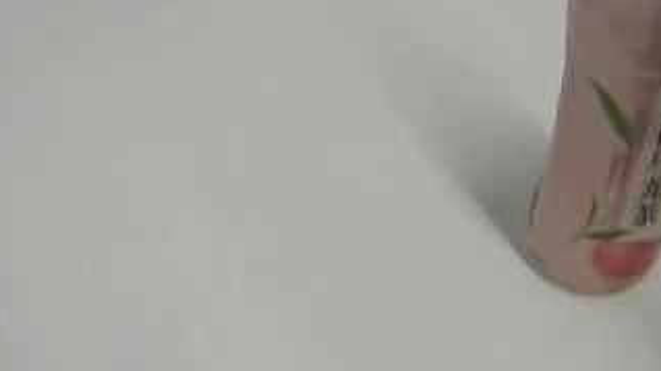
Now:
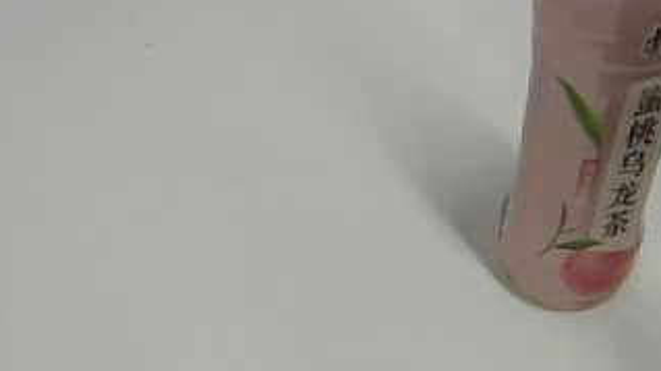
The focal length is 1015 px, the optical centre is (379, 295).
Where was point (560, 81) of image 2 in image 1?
[593, 84]
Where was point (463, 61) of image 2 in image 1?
[496, 45]
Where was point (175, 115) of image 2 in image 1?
[216, 100]
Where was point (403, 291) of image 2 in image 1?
[437, 276]
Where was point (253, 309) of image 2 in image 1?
[295, 294]
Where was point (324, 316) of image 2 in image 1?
[362, 300]
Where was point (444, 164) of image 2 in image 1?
[478, 150]
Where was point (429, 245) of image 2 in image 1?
[463, 231]
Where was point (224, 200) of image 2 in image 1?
[265, 185]
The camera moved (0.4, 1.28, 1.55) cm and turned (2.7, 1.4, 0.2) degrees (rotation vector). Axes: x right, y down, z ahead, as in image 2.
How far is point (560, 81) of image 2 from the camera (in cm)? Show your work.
In image 1: (593, 84)
Lens distortion: small
Without the rotation = (593, 84) rotated by (-2.7, -1.4, -0.2) degrees = (565, 134)
Disparity in y = 134 - 81 = 53 px
Pixels from centre = 134 - 295 = -161 px
Depth = (focal length · move down - pixels from centre · move ahead) / disparity = (1015 · 1.28 - (-161) · 1.55) / 53 = (1299.2 - (-249.55)) / 53 = 1548.75 / 53 = 29.2 cm
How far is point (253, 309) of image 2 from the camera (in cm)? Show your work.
In image 1: (295, 294)
Lens distortion: small
Without the rotation = (295, 294) rotated by (-2.7, -1.4, -0.2) degrees = (270, 342)
Disparity in y = 342 - 309 = 33 px
Pixels from centre = 342 - 295 = 47 px
Depth = (focal length · move down - pixels from centre · move ahead) / disparity = (1015 · 1.28 - 47 · 1.55) / 33 = (1299.2 - 72.85) / 33 = 1226.35 / 33 = 37.2 cm
